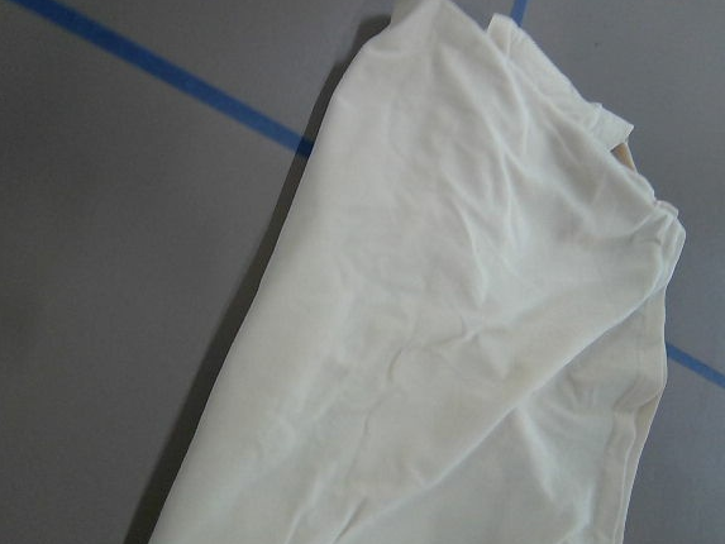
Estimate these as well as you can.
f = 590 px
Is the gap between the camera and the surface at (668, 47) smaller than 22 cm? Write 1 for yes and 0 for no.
0

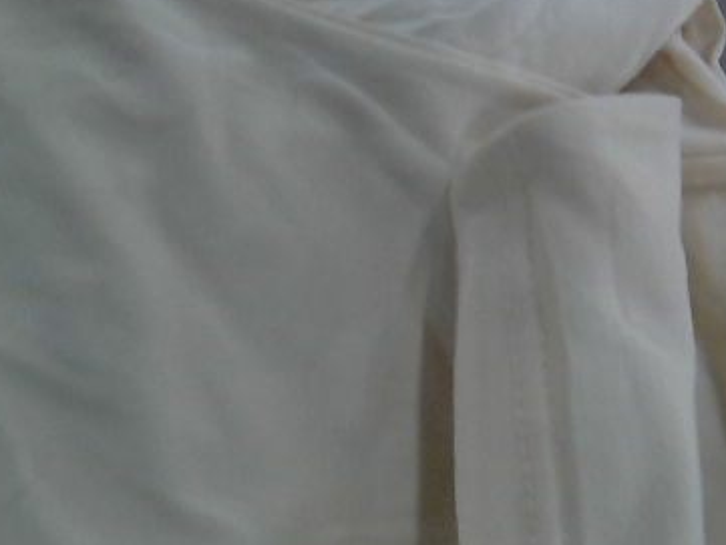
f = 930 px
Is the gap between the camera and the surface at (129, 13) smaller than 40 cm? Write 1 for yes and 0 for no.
1

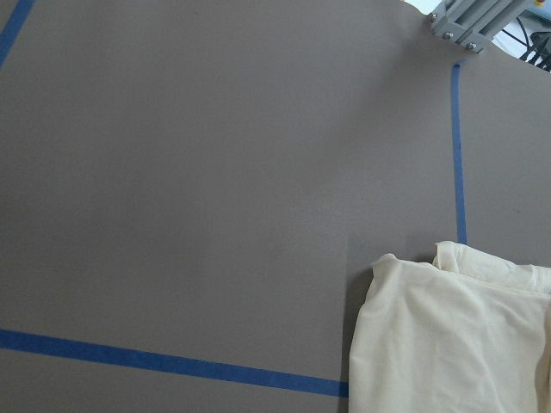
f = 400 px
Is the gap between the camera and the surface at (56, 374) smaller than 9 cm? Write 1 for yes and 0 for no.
0

